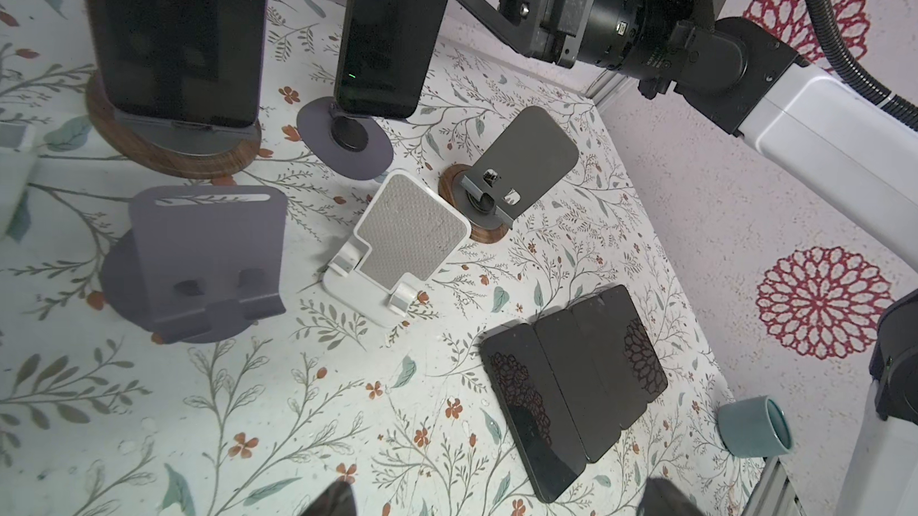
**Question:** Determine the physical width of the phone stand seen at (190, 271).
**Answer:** 10.2 cm.

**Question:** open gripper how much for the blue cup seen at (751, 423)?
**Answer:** 9.8 cm.

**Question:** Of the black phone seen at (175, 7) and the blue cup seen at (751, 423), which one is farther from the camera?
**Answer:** The blue cup.

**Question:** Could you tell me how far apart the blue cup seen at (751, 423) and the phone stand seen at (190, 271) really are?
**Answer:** 65.2 cm.

